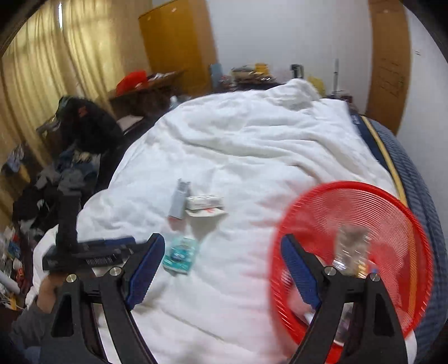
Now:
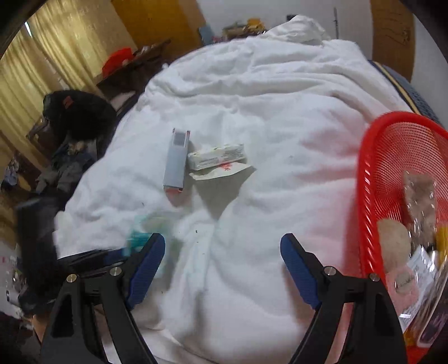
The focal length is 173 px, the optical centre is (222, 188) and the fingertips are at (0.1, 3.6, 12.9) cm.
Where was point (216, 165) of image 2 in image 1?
[204, 208]
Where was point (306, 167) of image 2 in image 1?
[258, 217]
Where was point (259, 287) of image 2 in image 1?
[220, 281]
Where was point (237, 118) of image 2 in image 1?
[224, 174]
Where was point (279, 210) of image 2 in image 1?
[236, 240]
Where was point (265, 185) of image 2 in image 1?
[231, 225]
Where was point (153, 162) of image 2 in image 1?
[161, 197]
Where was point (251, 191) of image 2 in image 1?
[222, 227]
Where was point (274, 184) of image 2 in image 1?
[236, 225]
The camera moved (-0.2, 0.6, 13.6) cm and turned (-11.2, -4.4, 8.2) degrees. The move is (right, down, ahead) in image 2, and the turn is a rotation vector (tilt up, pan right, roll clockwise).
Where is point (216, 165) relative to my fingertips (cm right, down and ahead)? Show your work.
Same point in image 1: (204, 208)
Lens distortion: too large to triangulate
Depth ~ 22.3 cm
Right of the camera = (x - centre x) * depth / focal length = (216 - 222) * 22.3 / 173 = -0.8 cm
Down from the camera = (y - centre y) * depth / focal length = (165 - 188) * 22.3 / 173 = -3.0 cm
From the fingertips = (right, down, depth) - fingertips = (-0.8, -3.0, 22.3) - (0.1, 3.6, 12.9) = (-0.9, -6.6, 9.4) cm
Is that point where the fingertips would close? no
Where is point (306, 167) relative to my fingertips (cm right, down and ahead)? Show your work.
Same point in image 1: (258, 217)
Lens distortion: too large to triangulate
Depth ~ 17.4 cm
Right of the camera ~ 9.2 cm
Down from the camera ~ -2.3 cm
From the fingertips = (right, down, depth) - fingertips = (9.2, -2.3, 17.4) - (0.1, 3.6, 12.9) = (9.1, -5.9, 4.5) cm
Is that point where the fingertips would close? no
